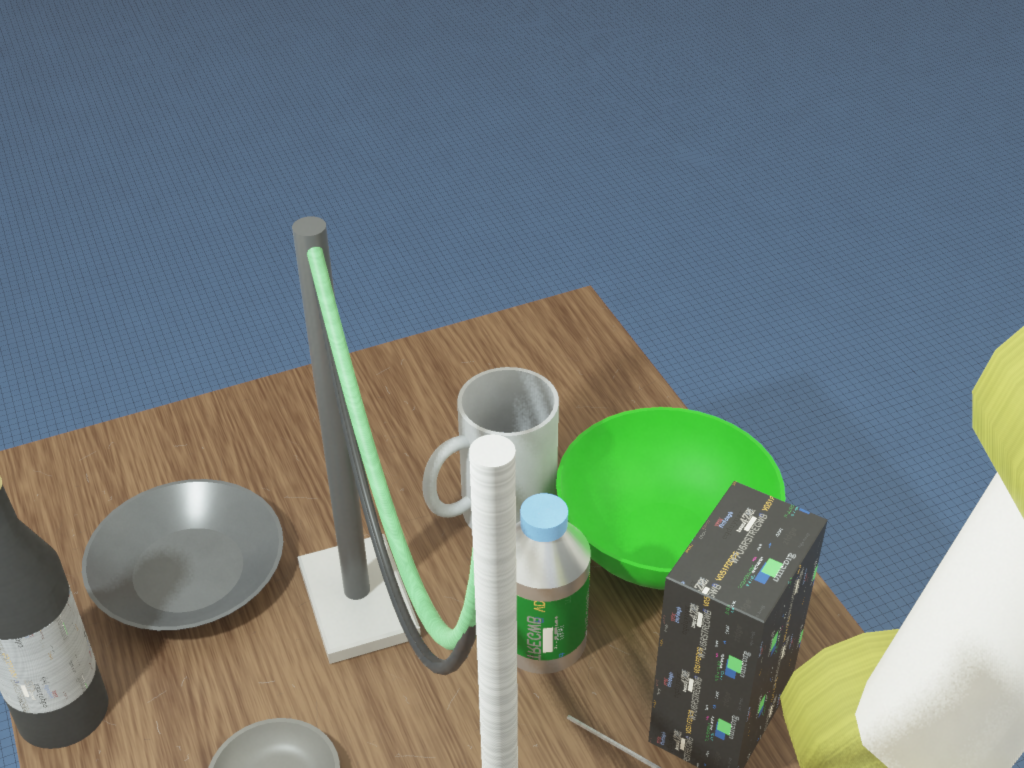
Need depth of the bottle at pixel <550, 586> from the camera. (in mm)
855
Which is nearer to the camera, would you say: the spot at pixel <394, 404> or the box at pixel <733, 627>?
box at pixel <733, 627>
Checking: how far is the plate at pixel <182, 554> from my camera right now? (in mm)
992
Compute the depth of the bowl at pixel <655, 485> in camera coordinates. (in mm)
1036
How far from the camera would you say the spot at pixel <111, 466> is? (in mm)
1066
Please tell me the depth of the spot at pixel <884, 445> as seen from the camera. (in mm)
1976
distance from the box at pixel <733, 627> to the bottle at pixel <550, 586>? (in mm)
141
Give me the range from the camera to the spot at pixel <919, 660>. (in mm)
611
